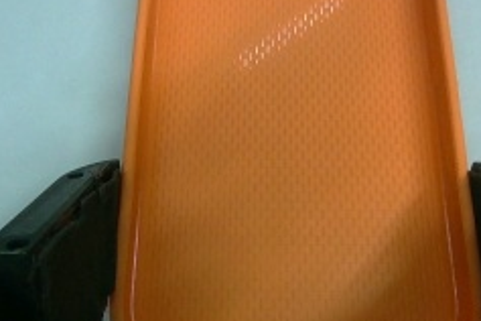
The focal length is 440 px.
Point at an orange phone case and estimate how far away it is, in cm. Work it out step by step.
Position in the image: (297, 261)
Edge pixels: (124, 155), (463, 155)
Size in the image = 463 - 124 = 339 px
Physical size ~ 6.8 cm
Distance from the camera = focal length * physical size / size in the image = 440 * 6.8 / 339 = 8.8 cm
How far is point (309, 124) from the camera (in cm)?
9.5
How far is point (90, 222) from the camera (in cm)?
7.5
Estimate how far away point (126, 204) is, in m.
0.09
